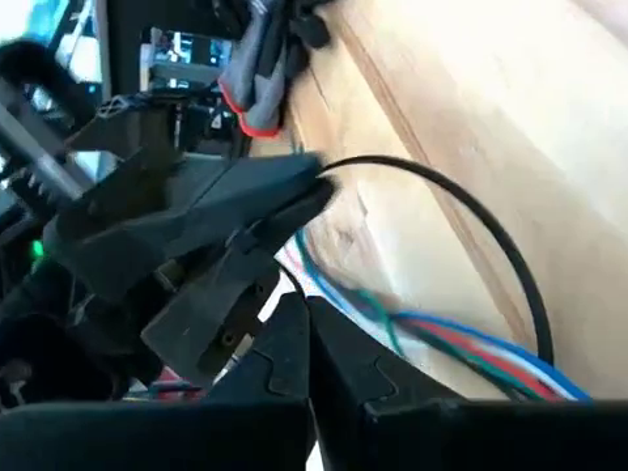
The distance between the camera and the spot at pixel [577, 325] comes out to 4 inches.
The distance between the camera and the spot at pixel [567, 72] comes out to 4 inches.
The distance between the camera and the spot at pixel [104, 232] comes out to 4 inches.
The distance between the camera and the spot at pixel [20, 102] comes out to 5 inches.
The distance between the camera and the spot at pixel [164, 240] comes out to 4 inches.
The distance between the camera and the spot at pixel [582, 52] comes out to 4 inches.
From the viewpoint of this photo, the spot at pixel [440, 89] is 6 inches away.
